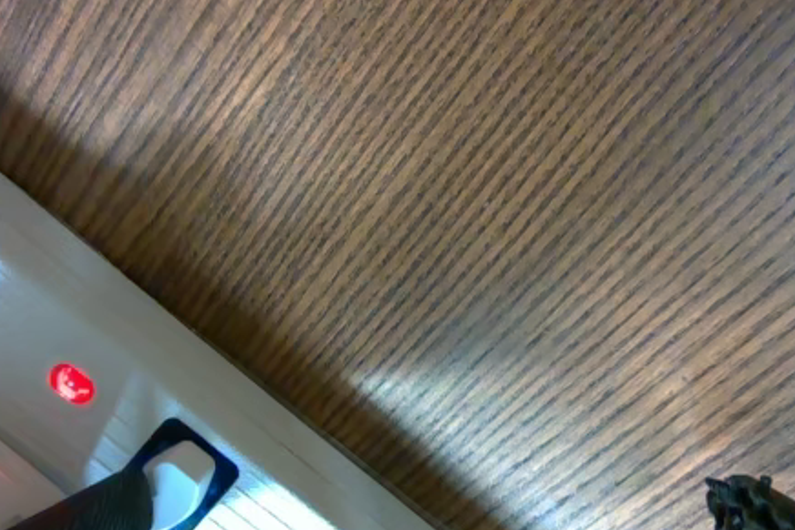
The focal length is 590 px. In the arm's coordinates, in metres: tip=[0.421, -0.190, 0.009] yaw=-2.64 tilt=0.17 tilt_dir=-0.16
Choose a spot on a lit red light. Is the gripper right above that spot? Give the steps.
Lit red light: at (72, 383)
Where the gripper would land: (447, 434)
Error right in the picture ≈ -0.060 m
Error up in the picture ≈ 0.018 m
Picture right, in the arm's axes = (cos(yaw), sin(yaw)) = (cos(-2.64), sin(-2.64)) = (-0.877, -0.481)
Picture up, in the arm's axes = (-sin(yaw), cos(yaw)) = (0.481, -0.877)
Move = error right * picture right + error up * picture up = -0.060 * (-0.877, -0.481) + 0.018 * (0.481, -0.877) = (0.061, 0.013) m
New position = tip + move = (0.421, -0.190) + (0.061, 0.013) = (0.482, -0.177) m
Length of the move = sqrt(0.061^2 + 0.013^2) = 0.062 m
Lined up (within 0.02 m)? 0.062 >= 0.02, so no
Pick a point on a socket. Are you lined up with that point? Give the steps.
Socket: at (22, 436)
Where the gripper would land: (447, 434)
Error right in the picture ≈ -0.068 m
Error up in the picture ≈ 0.009 m
Picture right, in the arm's axes = (cos(yaw), sin(yaw)) = (cos(-2.64), sin(-2.64)) = (-0.877, -0.481)
Picture up, in the arm's axes = (-sin(yaw), cos(yaw)) = (0.481, -0.877)
Move = error right * picture right + error up * picture up = -0.068 * (-0.877, -0.481) + 0.009 * (0.481, -0.877) = (0.064, 0.025) m
New position = tip + move = (0.421, -0.190) + (0.064, 0.025) = (0.485, -0.165) m
Length of the move = sqrt(0.064^2 + 0.025^2) = 0.069 m
Lined up (within 0.02 m)? 0.069 >= 0.02, so no
